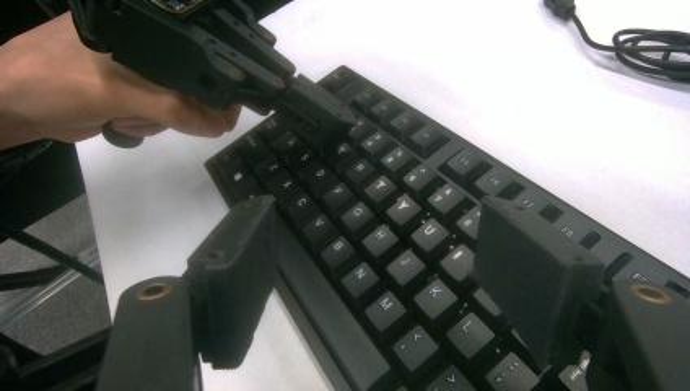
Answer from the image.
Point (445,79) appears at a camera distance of 0.259 metres.
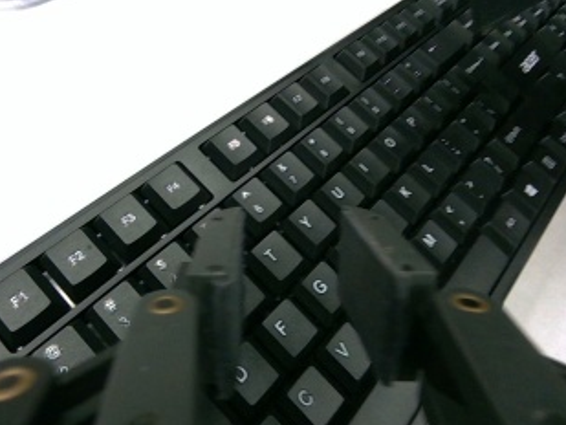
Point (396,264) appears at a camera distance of 0.077 metres.
